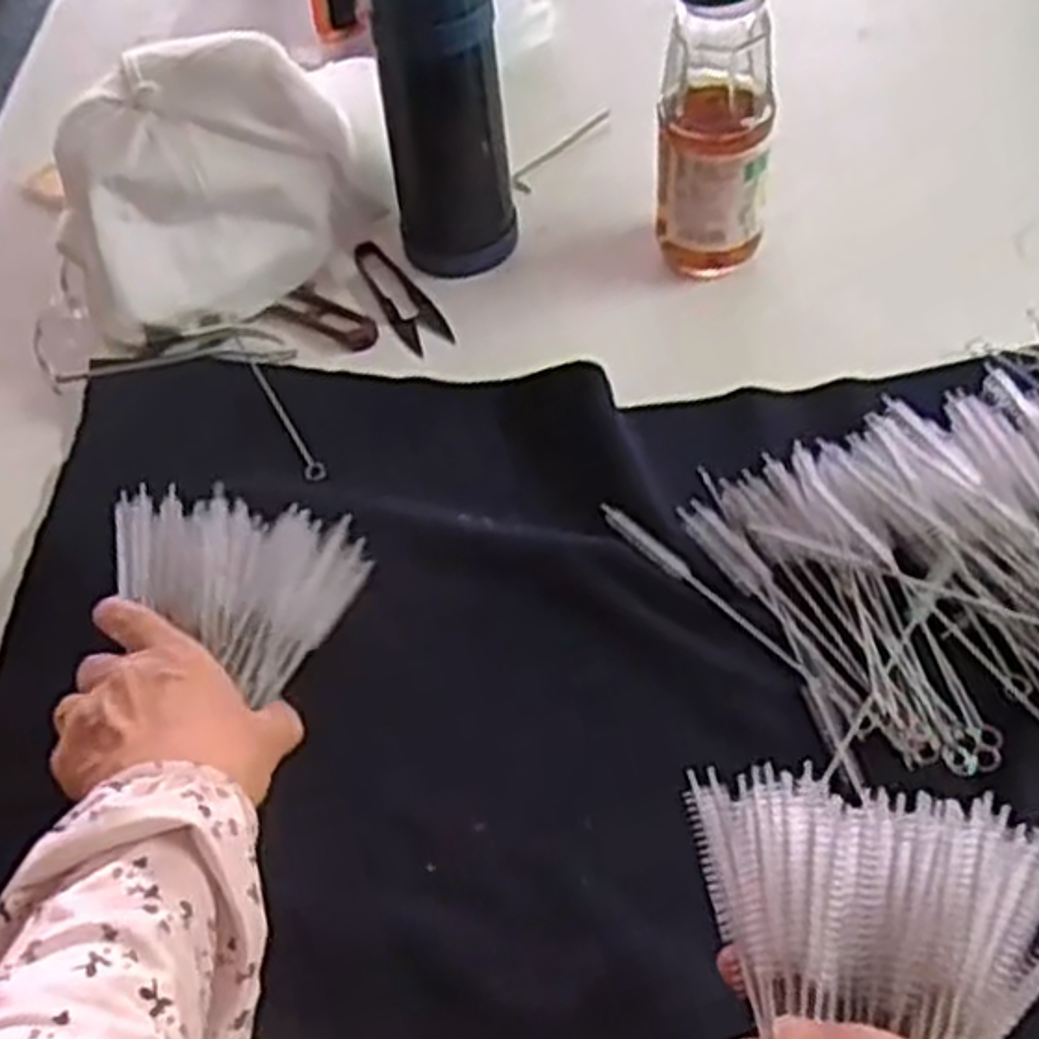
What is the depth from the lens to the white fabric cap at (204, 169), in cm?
72.1
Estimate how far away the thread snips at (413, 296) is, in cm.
74.3
